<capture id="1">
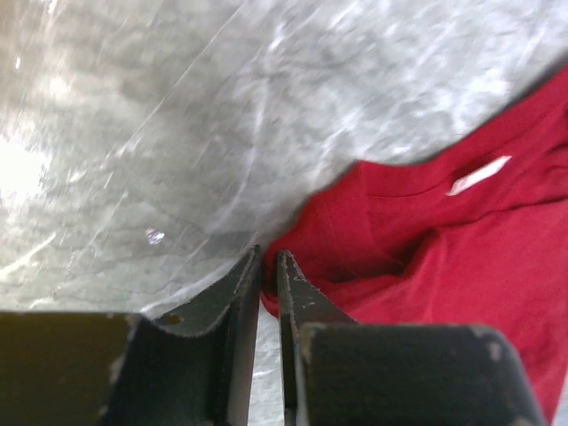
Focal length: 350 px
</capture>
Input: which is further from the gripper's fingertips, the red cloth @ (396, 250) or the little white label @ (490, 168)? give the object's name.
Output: little white label
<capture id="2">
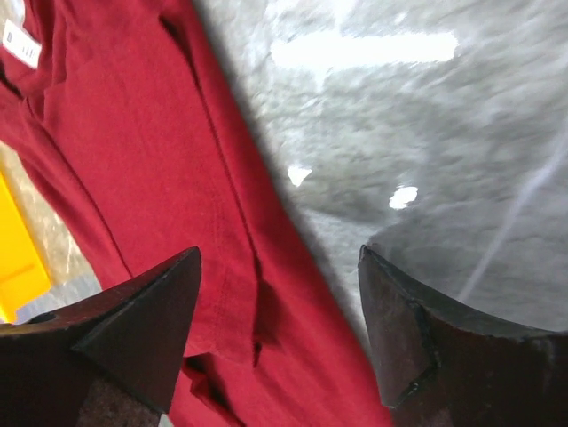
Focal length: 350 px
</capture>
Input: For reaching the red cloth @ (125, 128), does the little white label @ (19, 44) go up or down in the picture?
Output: down
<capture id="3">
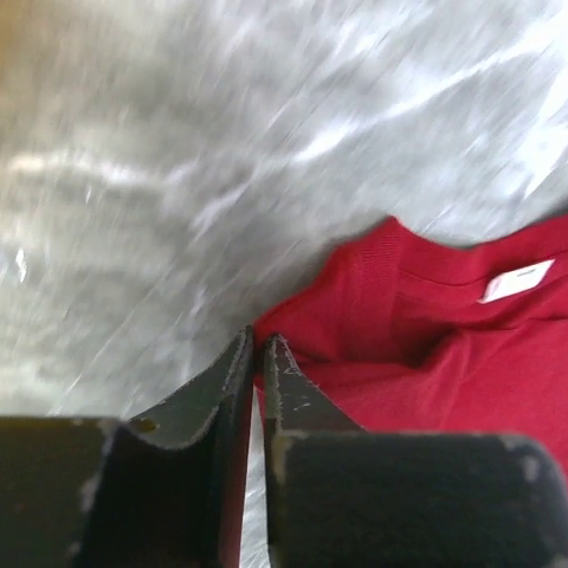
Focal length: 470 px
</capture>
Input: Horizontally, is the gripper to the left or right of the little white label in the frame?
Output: left
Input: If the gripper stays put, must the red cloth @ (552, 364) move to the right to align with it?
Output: No.
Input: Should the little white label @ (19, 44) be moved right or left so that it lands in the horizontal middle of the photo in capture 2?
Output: right
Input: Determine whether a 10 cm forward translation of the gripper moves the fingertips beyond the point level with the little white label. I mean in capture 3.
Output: Yes.
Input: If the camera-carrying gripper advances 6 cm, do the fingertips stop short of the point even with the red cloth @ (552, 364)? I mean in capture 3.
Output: No.
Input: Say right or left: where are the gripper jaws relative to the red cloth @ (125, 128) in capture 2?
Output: right
